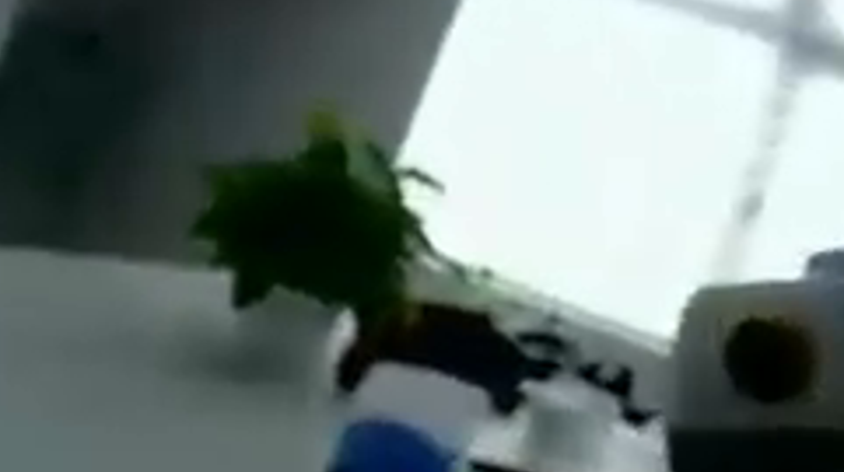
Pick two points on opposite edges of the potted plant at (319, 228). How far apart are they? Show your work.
Physical size ≈ 27.1 cm
Edges: (283, 158), (370, 326)
Apparent size = sqrt((370 - 283)^2 + (326 - 158)^2) = 189 px
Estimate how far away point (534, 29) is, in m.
2.324
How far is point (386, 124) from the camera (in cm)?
242.1
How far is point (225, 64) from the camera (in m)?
2.506
